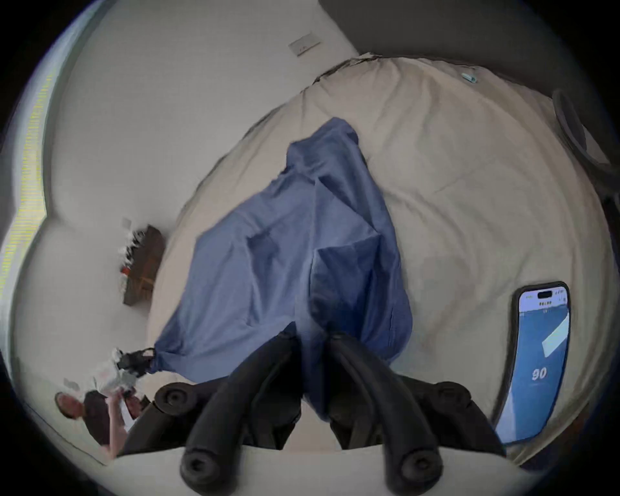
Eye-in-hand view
Which object has the greater depth, the spot at (232, 231) or the spot at (460, 165)?
A) the spot at (460, 165) B) the spot at (232, 231)
=> B
Quick check: how far is the spot at (460, 165) from the spot at (250, 146)?
A) 87cm B) 139cm C) 356cm D) 223cm
=> A
How far would I have to move to get from the spot at (154, 239) to the spot at (232, 231) in a straight line?
A) 165cm B) 43cm C) 84cm
=> A
Pick the nearer of the spot at (286, 252) and the spot at (250, 146).
A) the spot at (250, 146) B) the spot at (286, 252)
=> B
Guess how far the spot at (154, 239) is from the lens.
A) 200cm B) 140cm
=> B
